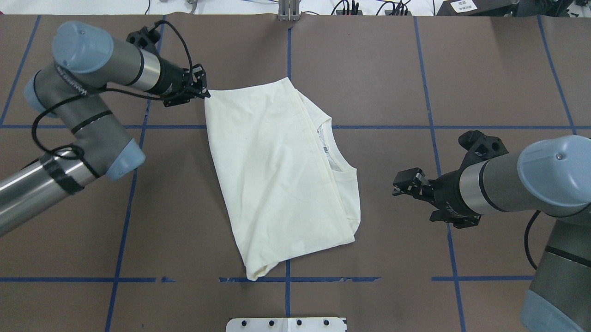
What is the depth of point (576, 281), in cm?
37.5
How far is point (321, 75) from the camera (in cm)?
96.5
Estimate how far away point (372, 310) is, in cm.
73.3
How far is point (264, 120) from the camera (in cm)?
89.7
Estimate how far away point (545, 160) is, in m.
0.345
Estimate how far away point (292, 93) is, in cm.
92.1
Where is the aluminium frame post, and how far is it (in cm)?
(288, 10), 99.5 cm
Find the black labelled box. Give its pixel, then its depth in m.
(450, 8), 1.114 m
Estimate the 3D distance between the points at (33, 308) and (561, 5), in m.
1.787
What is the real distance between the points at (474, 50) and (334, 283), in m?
0.819
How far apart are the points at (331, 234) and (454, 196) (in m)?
0.361
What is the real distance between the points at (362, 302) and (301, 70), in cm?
65.8
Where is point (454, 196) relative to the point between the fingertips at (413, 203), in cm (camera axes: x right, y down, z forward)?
0.2, -2.9, -16.1
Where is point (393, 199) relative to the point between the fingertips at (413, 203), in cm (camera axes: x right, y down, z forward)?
1.4, 1.1, 18.6
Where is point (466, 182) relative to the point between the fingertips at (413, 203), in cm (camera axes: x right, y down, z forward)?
0.5, -5.1, -18.8
